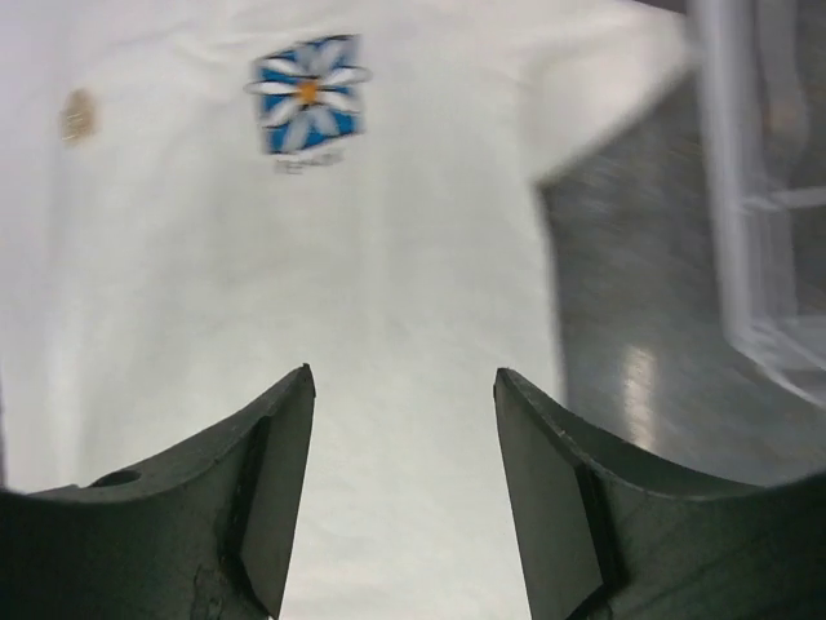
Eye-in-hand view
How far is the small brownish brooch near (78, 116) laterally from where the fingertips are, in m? 0.269 meters to the left or so.
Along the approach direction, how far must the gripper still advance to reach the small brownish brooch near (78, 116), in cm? The small brownish brooch near (78, 116) is 30.9 centimeters ahead.
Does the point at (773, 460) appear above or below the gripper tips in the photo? The point at (773, 460) appears below the gripper tips in the photo.
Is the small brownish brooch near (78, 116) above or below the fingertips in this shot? The small brownish brooch near (78, 116) appears above the fingertips in the shot.
